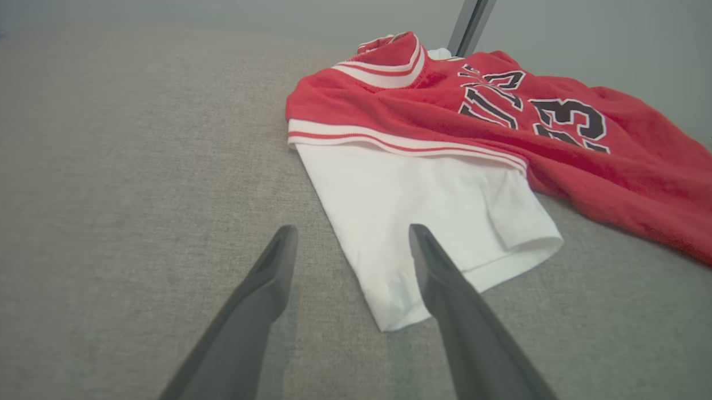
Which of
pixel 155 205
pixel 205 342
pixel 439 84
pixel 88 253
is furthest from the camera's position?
pixel 439 84

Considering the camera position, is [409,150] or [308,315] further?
[409,150]

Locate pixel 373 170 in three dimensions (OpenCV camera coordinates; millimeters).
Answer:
(11, -18, 180)

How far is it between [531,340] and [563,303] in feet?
0.109

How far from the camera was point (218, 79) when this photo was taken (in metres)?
0.237

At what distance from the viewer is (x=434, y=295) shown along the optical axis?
78 mm

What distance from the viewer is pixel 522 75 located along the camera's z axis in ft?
0.965

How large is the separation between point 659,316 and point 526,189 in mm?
110

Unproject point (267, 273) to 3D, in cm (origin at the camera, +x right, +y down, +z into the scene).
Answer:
(-2.5, 2.1, 8.0)

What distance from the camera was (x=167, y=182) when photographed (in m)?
0.155

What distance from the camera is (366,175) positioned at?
0.579 ft

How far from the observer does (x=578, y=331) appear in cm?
14.0

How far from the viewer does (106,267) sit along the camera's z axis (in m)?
0.122

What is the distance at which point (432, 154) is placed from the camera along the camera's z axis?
0.190 m

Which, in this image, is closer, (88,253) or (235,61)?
(88,253)

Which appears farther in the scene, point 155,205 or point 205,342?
point 155,205

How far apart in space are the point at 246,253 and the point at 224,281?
1.6 cm

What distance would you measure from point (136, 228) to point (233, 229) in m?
0.046

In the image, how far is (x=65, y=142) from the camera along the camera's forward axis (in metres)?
0.164

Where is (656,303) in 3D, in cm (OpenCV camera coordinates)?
(18.4, 6.3, 15.9)

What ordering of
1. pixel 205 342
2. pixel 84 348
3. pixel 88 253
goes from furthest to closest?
pixel 88 253
pixel 84 348
pixel 205 342

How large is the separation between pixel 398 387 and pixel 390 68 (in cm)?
22.0

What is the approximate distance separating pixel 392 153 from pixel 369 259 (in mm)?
82
